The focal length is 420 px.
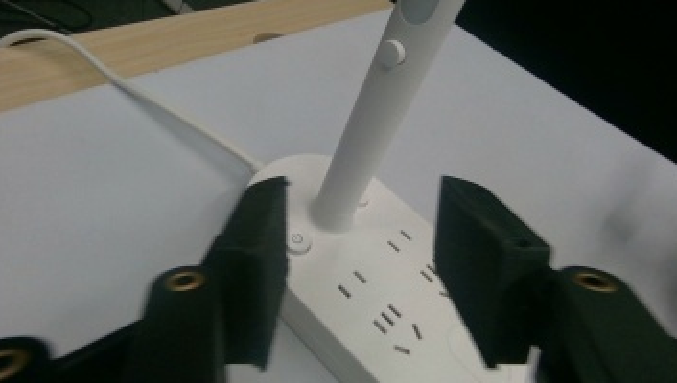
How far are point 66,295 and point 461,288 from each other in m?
0.194

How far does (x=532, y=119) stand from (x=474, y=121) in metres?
0.081

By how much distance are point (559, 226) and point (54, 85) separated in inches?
16.34

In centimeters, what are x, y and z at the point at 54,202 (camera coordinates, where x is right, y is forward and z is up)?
(-15.9, 22.7, -0.6)

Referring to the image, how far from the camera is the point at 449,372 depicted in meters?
0.200

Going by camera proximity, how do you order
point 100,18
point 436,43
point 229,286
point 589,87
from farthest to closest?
point 100,18 > point 589,87 > point 436,43 > point 229,286

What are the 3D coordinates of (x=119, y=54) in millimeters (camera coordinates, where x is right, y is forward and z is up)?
(-191, 355, 120)

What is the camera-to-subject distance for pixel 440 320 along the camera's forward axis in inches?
8.52

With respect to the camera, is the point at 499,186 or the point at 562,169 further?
the point at 562,169

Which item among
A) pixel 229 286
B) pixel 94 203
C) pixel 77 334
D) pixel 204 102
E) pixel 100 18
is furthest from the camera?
pixel 100 18

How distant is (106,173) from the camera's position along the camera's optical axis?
0.249 metres

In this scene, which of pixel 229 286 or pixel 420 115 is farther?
pixel 420 115

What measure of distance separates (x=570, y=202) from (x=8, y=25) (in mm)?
1740

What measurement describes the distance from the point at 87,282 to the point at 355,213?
146mm

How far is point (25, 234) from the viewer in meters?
0.211

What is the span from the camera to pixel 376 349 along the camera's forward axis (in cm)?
19.6

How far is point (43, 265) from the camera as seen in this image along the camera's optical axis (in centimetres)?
20.4

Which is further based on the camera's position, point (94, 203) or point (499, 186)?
point (499, 186)

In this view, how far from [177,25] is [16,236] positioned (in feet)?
0.905

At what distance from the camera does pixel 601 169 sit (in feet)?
1.383

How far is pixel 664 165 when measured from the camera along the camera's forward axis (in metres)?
0.463

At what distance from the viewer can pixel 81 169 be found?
0.246 m

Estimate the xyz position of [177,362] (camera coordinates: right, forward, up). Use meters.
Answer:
(-0.020, 0.051, -0.021)
